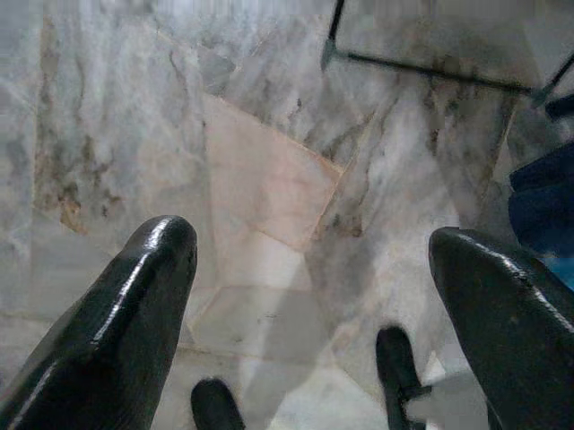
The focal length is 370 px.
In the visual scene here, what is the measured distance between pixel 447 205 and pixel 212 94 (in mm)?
538

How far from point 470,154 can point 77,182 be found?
2.630 ft

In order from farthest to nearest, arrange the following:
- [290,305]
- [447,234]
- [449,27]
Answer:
[449,27], [290,305], [447,234]

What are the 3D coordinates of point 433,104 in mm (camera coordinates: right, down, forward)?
(329, -257, 833)

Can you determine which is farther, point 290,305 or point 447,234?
point 290,305

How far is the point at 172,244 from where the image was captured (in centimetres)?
8.4

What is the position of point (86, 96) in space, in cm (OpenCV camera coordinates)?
(-38.8, -22.9, 69.2)

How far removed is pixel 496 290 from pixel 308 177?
65.4 centimetres

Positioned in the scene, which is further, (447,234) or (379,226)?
(379,226)

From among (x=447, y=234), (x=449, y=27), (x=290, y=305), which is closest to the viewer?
(x=447, y=234)

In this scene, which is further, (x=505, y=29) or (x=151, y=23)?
(x=505, y=29)

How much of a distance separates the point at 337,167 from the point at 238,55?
323 mm

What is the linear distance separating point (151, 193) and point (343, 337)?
1.419ft

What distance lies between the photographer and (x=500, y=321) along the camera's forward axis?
0.241 ft

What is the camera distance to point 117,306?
6.2 cm

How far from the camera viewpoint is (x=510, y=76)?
2.975 ft

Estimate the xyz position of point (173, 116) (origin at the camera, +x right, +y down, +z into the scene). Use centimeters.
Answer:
(-22.7, -19.6, 71.0)

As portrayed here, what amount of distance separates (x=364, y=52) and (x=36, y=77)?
67.8cm

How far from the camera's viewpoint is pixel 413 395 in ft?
1.85

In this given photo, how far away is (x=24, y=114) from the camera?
2.173ft

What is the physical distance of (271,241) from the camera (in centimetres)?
67.5

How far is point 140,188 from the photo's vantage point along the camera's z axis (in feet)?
2.17

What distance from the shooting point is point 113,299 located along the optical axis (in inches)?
2.48
